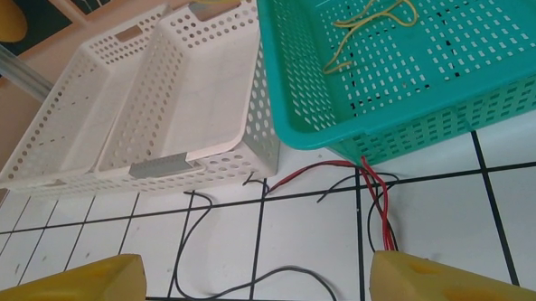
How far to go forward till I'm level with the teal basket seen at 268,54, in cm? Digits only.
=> 26.3
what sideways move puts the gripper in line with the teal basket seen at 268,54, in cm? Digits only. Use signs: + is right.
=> 1.4
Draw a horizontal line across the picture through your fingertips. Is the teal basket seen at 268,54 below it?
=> no
